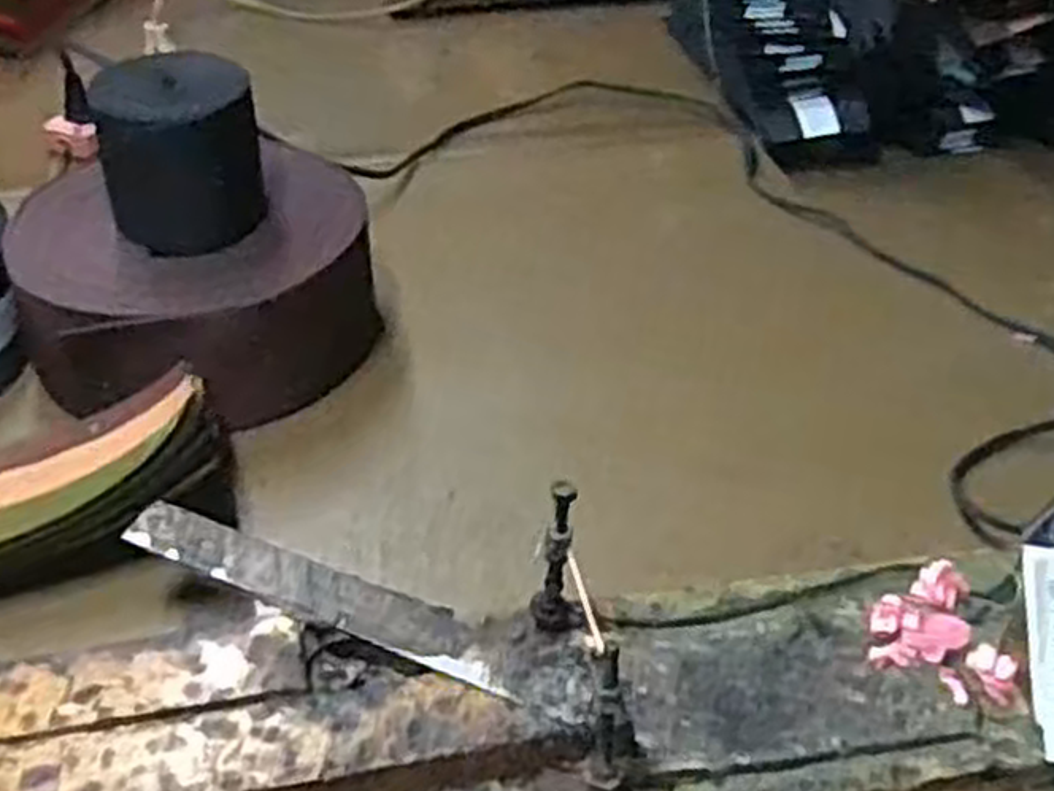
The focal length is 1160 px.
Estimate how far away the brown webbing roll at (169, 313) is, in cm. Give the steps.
Edges: (8, 275), (373, 275)
Actual size ≈ 20.7 cm
Size in the image = 373 − 8 = 365 px
Depth = focal length × actual size / size in the image = 1160 × 20.7 / 365 = 65.8 cm
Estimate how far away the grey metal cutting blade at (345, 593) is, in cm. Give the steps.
Edges: (124, 538), (510, 690)
Actual size ≈ 17.1 cm
Size in the image = √((510 − 124)² + (690 − 538)²) = 415 px
Depth = focal length × actual size / size in the image = 1160 × 17.1 / 415 = 47.8 cm
